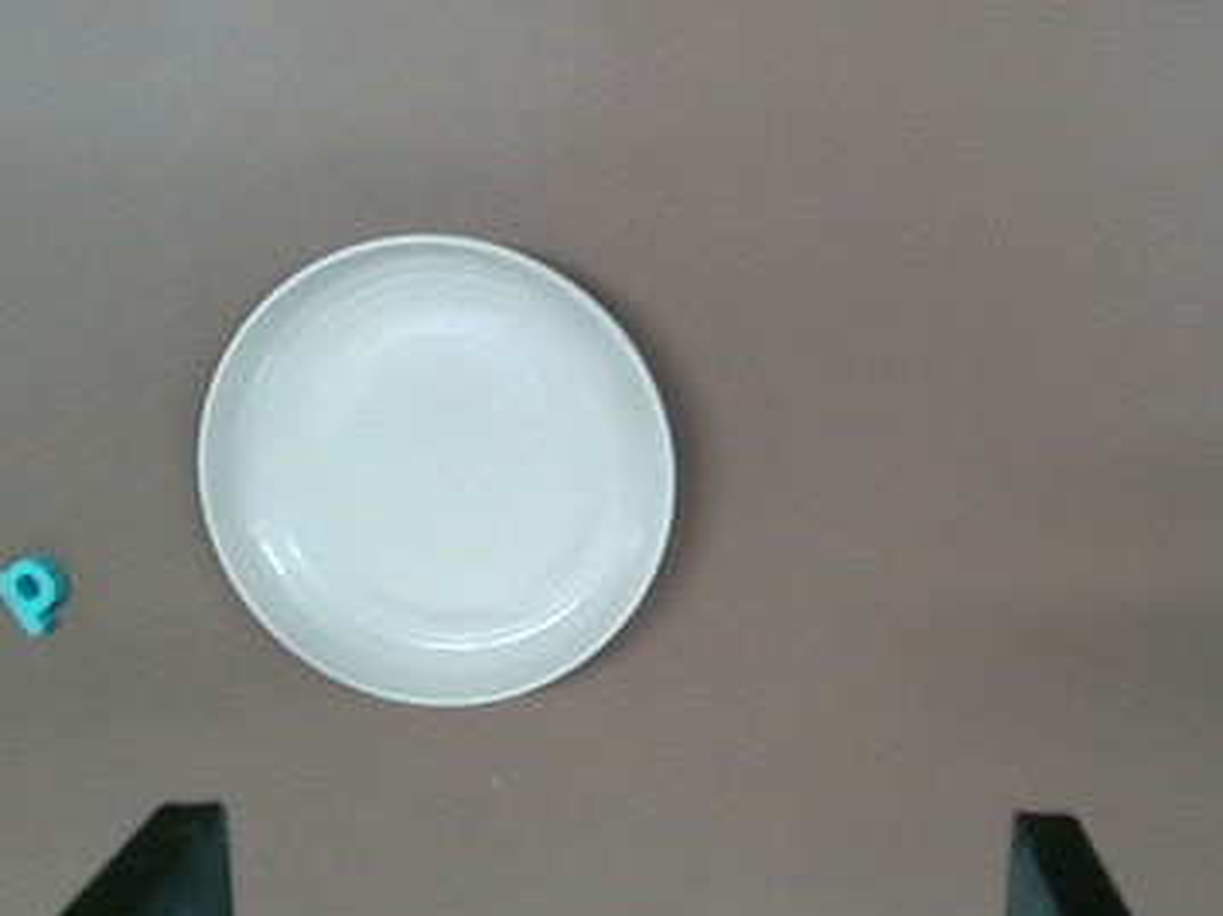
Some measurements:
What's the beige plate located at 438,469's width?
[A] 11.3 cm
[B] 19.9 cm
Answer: B
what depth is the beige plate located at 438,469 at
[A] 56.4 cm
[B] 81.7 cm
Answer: A
